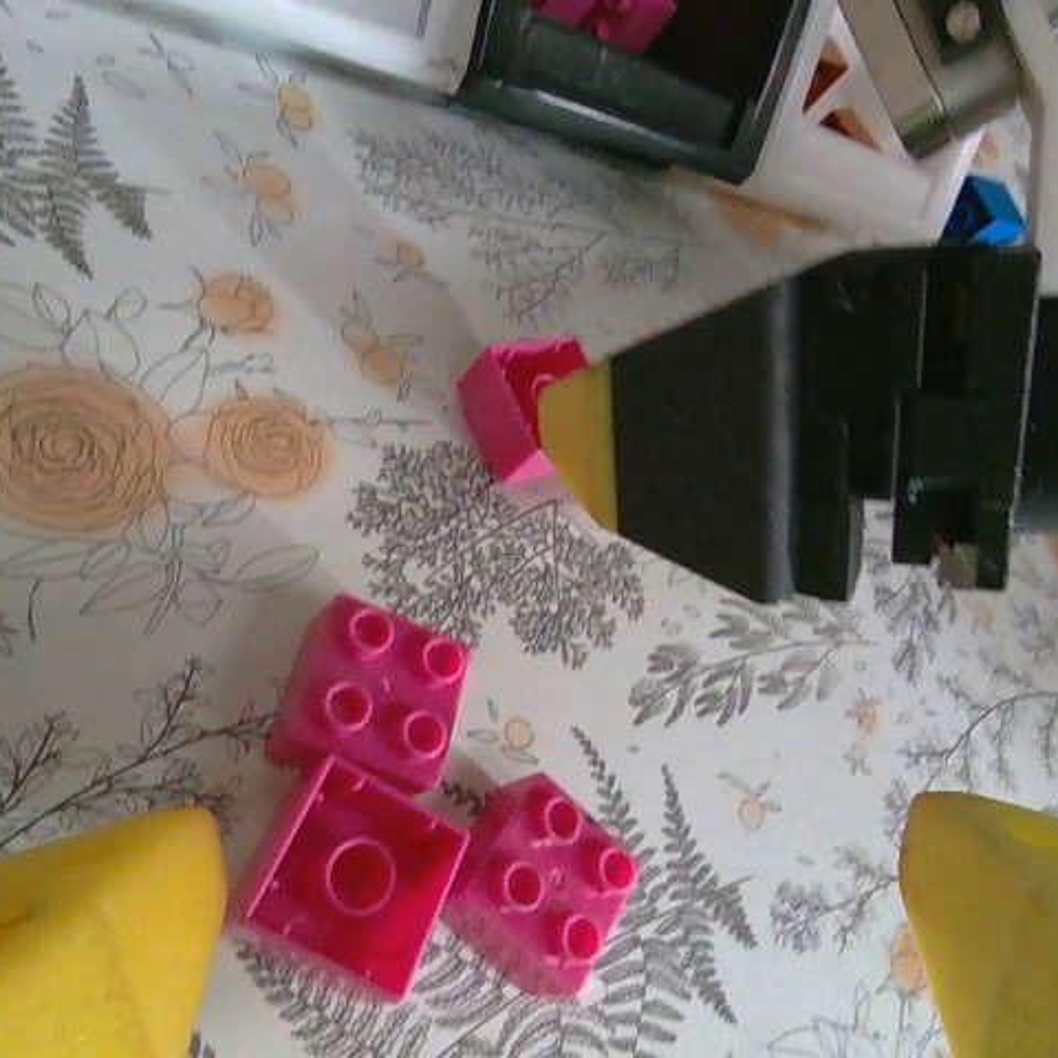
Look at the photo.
Suppose someone at the camera is told the pink lego located at column 545, row 882 is leftward of the pink brick located at column 344, row 887. Were they told the truth?
Answer:
no
Suppose I flip the picture like a mirror. Where does the pink brick located at column 344, row 887 land relative to the pink lego located at column 545, row 882: left or right?
Answer:
right
